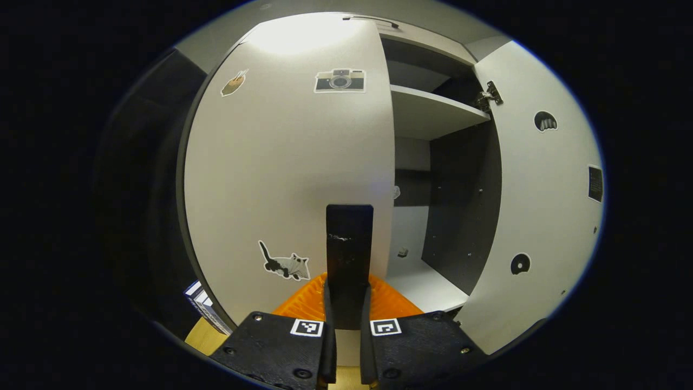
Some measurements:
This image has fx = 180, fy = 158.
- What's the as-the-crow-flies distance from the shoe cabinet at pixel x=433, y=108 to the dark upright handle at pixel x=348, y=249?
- 305 mm
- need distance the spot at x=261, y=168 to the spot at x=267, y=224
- 64 mm
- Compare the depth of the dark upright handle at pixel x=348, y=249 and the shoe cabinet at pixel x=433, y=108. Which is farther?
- the shoe cabinet
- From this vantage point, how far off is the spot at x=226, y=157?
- 150 mm
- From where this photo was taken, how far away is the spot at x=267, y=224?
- 159 mm
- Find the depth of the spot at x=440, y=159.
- 428 mm
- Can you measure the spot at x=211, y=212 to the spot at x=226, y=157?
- 75 mm
